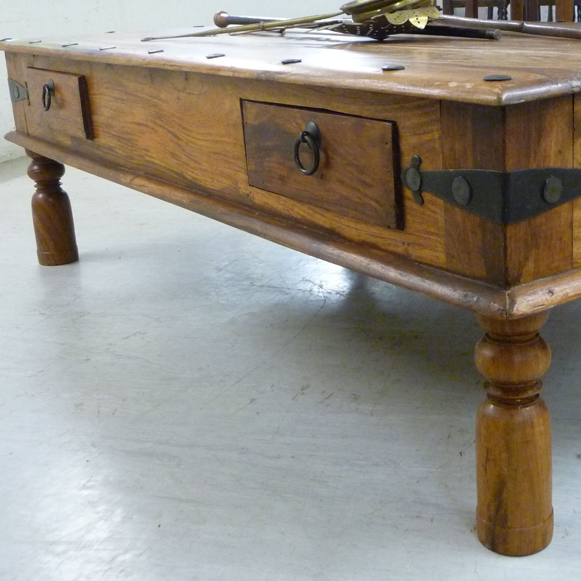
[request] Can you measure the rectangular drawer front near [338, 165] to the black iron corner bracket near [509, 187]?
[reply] 0.8 ft
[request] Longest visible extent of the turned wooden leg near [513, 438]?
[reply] 0.8 ft
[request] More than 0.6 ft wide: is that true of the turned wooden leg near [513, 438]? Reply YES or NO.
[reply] NO
